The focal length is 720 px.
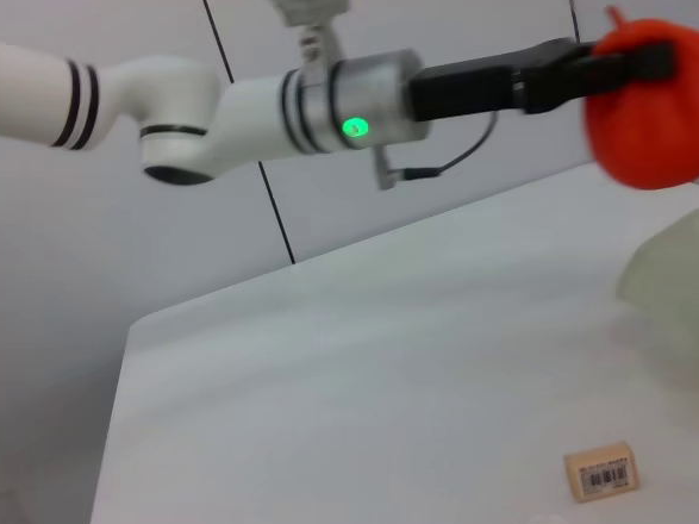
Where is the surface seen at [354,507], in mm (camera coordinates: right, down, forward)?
(3, 137, 403)

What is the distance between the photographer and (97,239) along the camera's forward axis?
31.55 inches

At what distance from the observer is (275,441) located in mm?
492

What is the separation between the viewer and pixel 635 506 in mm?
346

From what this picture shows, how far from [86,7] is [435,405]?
54.6cm

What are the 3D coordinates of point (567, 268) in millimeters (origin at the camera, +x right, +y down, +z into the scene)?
(189, 6, 625)

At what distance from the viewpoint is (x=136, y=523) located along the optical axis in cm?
45.1

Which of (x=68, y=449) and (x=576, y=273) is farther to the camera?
(x=68, y=449)

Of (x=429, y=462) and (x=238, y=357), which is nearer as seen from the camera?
(x=429, y=462)

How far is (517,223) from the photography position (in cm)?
76.7

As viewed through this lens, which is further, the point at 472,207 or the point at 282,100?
the point at 472,207

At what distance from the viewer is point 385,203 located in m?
0.86

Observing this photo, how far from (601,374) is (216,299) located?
18.16 inches

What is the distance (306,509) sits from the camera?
41.4cm

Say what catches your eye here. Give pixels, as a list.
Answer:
- orange [655,101]

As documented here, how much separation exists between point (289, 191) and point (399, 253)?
0.501 feet

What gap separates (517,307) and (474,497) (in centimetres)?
22.6

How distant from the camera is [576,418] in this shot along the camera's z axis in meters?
0.42
